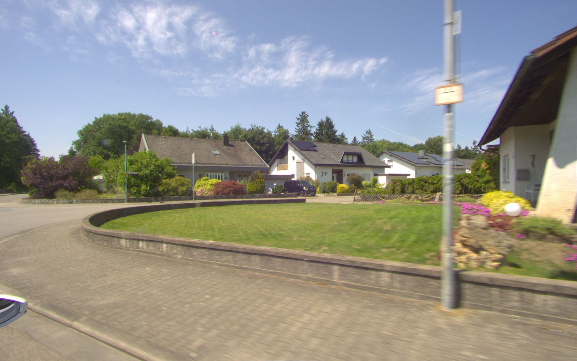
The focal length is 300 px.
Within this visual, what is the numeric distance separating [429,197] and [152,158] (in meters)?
25.4

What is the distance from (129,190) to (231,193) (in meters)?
9.35

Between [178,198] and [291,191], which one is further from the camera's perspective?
[291,191]

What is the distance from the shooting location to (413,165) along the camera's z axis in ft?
173

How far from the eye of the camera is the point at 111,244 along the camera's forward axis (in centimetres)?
677

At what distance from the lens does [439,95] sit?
3240mm

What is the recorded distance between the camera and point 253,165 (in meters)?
37.1

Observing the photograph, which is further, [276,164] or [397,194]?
[276,164]

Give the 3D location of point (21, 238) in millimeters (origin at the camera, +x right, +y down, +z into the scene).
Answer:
(-7676, 1442, 8456)

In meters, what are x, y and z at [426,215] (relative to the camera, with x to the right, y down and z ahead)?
(4.23, 0.87, 9.06)

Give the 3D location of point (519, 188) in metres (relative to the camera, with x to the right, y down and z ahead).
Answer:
(10.00, 0.11, 12.78)

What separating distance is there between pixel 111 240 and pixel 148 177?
22.9 metres

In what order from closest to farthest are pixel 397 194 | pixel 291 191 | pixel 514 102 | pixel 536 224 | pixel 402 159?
pixel 536 224, pixel 514 102, pixel 397 194, pixel 291 191, pixel 402 159

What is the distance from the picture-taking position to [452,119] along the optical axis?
3215 mm

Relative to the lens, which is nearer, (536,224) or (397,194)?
(536,224)

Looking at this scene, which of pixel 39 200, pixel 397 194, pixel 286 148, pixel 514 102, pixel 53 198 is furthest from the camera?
pixel 286 148

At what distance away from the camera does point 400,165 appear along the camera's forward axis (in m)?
55.8

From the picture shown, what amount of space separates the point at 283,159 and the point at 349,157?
12009 mm

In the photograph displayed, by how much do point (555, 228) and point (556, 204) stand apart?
0.82 m

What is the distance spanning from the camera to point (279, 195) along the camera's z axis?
105 feet

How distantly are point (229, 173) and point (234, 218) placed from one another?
80.2ft

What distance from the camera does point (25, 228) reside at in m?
10.4

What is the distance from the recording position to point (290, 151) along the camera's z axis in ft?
159
